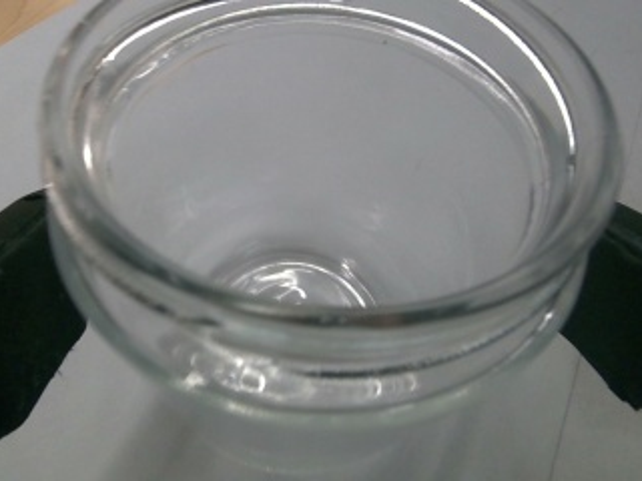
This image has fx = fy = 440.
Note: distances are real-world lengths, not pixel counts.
What distance separates the spot at pixel column 59, row 425 from the spot at pixel column 25, row 77? Reply in plain English.
Answer: ~17.4 cm
Along the optical axis, what's the offset from the spot at pixel column 634, row 361 to the spot at pixel column 127, row 455? Reply in plain English.
Answer: Close to 5.1 cm.
Camera-to-spot at pixel column 91, row 421 range? Reply in plain English.
Answer: The depth is 12.5 cm.
